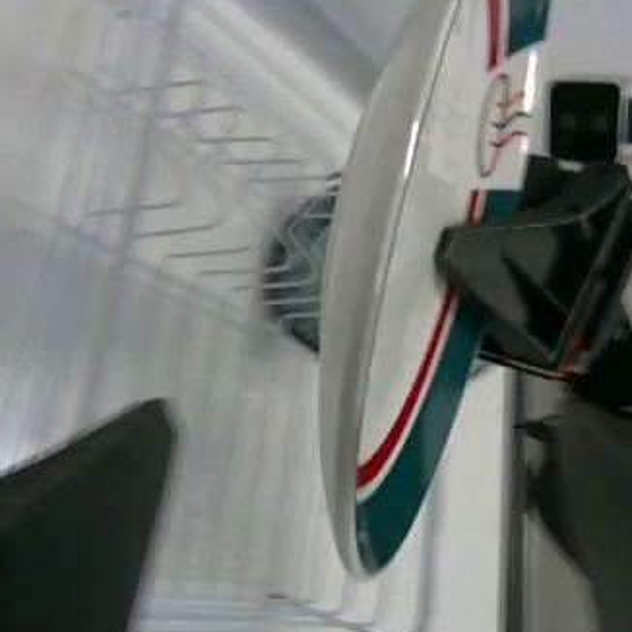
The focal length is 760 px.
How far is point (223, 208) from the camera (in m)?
0.569
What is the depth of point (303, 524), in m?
0.604
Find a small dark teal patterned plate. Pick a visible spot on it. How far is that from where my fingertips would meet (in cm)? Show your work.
Where the fingertips would meet: at (360, 415), depth ≈ 14.9 cm
Small dark teal patterned plate: at (297, 266), depth ≈ 61.0 cm
Forward = object depth − fingertip depth = 61.0 − 14.9 = 46.1 cm
Right of the fingertips ≈ -7.1 cm
Down from the fingertips ≈ -6.2 cm
Distance = √(forward² + right² + down²) = √(46.1² + (-7.1)² + (-6.2)²) = 47.1 cm
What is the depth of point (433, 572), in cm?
75.6
